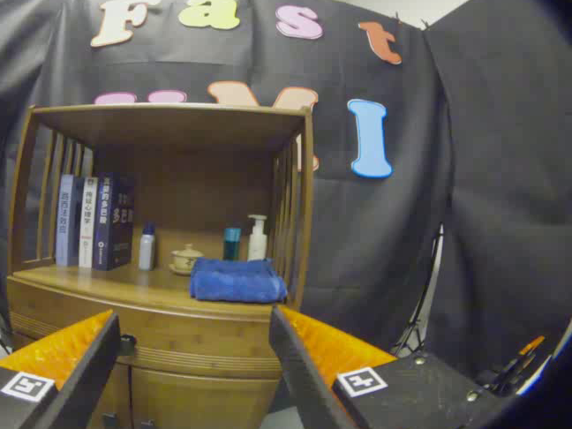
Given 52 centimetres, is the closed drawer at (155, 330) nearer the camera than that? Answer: Yep
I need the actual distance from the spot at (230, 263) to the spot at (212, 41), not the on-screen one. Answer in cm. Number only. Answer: 85.5
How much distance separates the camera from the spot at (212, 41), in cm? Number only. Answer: 82.3
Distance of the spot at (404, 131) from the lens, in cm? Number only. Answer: 97.2
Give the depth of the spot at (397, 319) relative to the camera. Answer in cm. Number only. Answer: 100.5
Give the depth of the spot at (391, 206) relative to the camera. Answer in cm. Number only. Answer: 95.0
